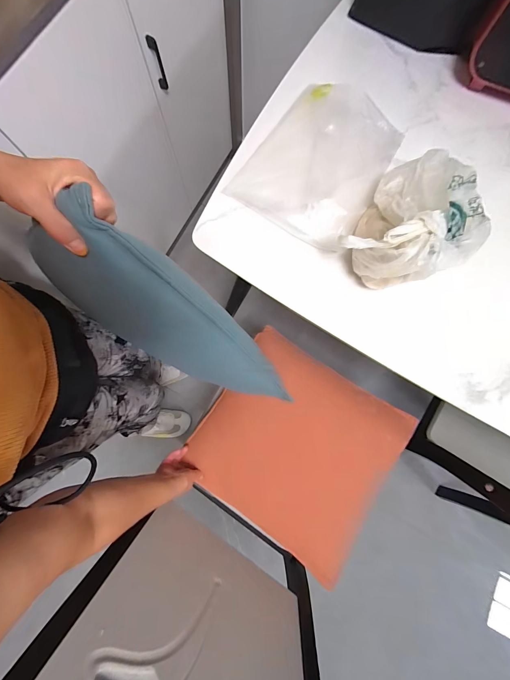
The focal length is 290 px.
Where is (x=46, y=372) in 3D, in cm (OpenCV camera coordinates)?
(-27.3, 4.1, 36.5)

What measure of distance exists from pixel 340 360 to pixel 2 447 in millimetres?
1091

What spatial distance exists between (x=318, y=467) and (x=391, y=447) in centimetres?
16.7

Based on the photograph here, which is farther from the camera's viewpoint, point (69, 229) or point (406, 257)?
point (406, 257)

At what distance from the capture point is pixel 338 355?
3.854 ft

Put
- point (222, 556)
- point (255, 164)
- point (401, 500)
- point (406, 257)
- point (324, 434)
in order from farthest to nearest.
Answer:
point (401, 500)
point (324, 434)
point (222, 556)
point (255, 164)
point (406, 257)

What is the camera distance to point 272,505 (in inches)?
25.11

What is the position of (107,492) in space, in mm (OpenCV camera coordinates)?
(-205, 208, 399)

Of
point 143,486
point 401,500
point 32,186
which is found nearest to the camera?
point 32,186

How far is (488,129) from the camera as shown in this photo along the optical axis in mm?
560

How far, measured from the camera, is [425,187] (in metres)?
0.427

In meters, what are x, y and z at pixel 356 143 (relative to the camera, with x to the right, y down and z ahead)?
(0.188, -0.369, 0.522)

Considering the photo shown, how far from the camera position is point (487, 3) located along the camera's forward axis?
1.571ft

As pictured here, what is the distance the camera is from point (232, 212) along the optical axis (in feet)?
1.660

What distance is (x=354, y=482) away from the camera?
0.633 meters

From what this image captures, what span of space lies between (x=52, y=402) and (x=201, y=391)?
0.806 metres

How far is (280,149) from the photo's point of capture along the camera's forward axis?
20.39 inches

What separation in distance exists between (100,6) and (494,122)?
81.9cm

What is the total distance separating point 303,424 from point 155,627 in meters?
0.431

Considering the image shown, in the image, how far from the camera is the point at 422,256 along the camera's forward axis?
36.2 centimetres

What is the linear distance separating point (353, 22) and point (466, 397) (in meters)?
0.810

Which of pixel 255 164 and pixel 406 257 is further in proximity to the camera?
pixel 255 164

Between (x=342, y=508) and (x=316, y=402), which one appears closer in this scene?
(x=342, y=508)
